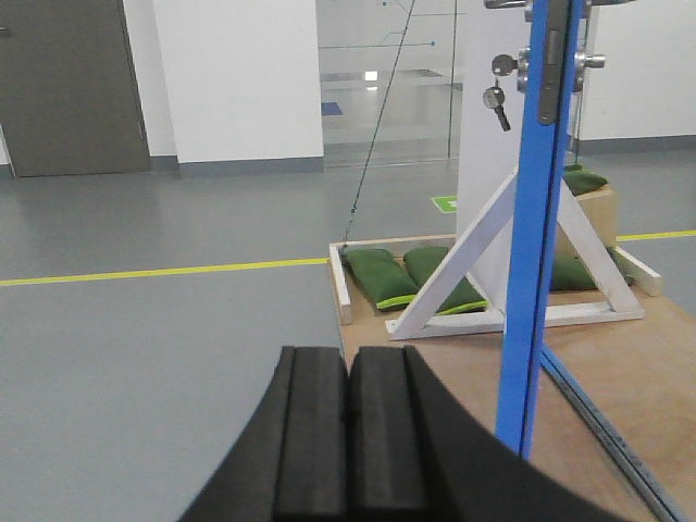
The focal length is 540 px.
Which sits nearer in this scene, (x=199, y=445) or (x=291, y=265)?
(x=199, y=445)

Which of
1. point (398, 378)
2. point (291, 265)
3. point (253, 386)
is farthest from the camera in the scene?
point (291, 265)

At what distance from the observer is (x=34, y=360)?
69.23 inches

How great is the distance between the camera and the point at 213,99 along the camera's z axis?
3.476 m

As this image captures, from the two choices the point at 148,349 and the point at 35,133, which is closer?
the point at 148,349

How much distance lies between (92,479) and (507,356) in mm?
1052

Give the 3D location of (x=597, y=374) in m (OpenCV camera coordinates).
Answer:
(0.723, 0.380, 1.568)

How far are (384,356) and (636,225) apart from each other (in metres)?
2.886

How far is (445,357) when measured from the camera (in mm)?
1669

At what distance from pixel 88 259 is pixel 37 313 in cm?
48.8

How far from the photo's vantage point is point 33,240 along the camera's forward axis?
8.916ft

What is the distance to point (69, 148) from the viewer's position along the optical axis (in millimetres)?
3752

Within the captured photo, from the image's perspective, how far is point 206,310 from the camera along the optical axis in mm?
2014

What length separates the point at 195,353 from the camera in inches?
69.26

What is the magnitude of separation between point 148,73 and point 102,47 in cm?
30.7

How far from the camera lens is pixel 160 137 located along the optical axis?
12.363ft

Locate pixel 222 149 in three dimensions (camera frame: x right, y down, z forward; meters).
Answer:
(-0.838, -0.630, 3.598)

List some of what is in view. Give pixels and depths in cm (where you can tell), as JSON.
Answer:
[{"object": "blue door", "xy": [529, 272], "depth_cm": 74.9}, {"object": "green floor sign", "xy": [444, 203]}]
